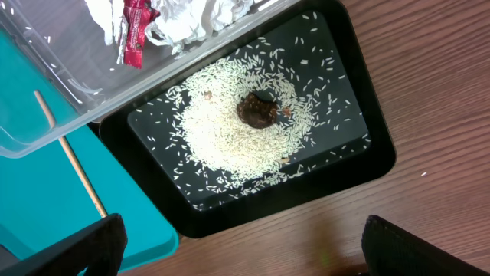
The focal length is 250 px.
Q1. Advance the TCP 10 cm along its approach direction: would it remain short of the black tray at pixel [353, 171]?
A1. Yes.

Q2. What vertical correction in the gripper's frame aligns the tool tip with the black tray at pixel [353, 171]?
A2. The TCP, moving up or down in gripper coordinates to center on the black tray at pixel [353, 171], needs to go 8.1 cm down.

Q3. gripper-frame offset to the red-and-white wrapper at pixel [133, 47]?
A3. The fingertips need to go 9.9 cm to the left, 5.2 cm up and 16.2 cm forward.

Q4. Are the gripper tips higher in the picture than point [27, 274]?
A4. Yes.

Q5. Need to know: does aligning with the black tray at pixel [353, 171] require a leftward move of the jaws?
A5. No.

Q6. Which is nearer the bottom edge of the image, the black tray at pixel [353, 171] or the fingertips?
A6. The fingertips are nearer the bottom of the image than the black tray at pixel [353, 171].

